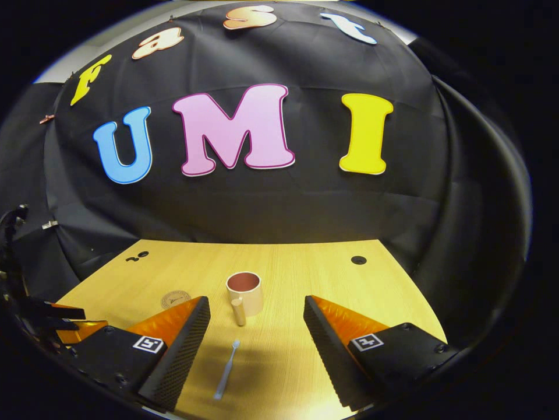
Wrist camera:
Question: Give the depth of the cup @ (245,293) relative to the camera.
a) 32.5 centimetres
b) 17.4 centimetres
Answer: a)

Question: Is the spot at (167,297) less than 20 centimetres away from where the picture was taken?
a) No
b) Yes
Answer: a)

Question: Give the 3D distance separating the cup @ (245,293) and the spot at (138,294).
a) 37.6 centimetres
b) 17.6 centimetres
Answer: a)

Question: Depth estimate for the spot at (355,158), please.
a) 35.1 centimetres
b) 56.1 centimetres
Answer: b)

